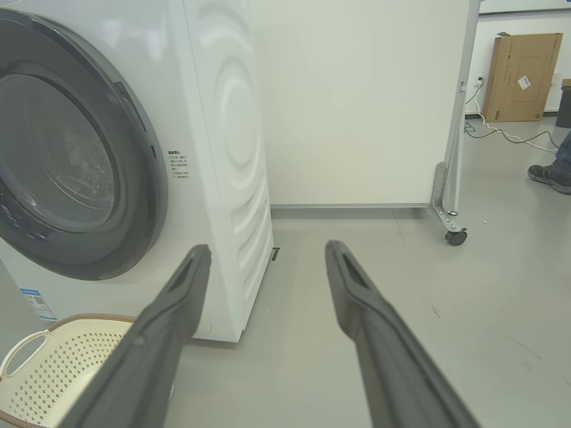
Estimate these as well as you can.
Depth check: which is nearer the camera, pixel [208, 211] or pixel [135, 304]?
Pixel [208, 211]
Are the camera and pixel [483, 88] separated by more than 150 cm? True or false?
True
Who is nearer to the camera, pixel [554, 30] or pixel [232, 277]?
Pixel [232, 277]
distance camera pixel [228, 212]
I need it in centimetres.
58 cm
